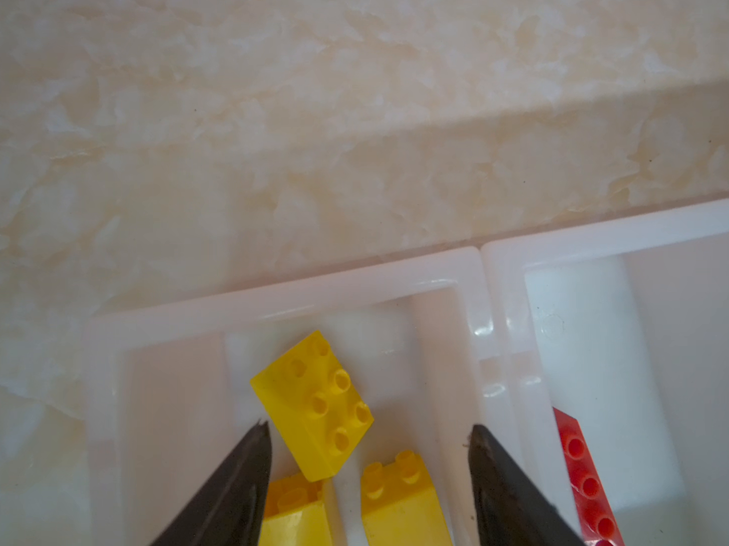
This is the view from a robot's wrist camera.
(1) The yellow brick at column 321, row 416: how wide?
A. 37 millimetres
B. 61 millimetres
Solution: A
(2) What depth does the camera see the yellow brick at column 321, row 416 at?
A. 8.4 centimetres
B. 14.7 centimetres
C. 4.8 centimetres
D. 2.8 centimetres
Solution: B
